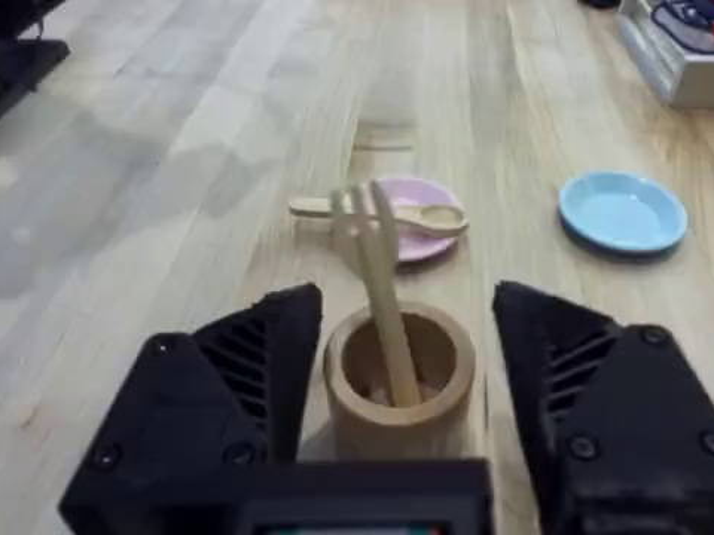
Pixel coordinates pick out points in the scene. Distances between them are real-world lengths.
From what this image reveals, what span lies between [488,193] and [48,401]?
277 millimetres

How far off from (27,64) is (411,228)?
1.308 feet

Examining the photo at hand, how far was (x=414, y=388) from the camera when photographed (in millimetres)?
213

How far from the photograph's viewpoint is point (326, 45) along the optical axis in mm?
538

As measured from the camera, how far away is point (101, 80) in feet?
1.645

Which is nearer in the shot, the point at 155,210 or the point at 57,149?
the point at 155,210

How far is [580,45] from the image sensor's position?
52.4cm

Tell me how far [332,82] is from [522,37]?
0.211 m

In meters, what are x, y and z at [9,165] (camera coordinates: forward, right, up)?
(0.412, -0.248, 0.073)

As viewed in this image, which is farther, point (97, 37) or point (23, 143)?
point (97, 37)

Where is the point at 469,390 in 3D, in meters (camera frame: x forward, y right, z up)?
(0.201, 0.042, -0.046)

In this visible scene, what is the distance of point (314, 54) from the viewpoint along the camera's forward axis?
525 millimetres

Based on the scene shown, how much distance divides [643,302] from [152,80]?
1.442ft

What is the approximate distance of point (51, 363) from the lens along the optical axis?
0.287 metres

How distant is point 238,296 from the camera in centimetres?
31.1

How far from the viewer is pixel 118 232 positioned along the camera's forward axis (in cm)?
35.5

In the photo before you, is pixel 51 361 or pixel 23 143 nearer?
pixel 51 361
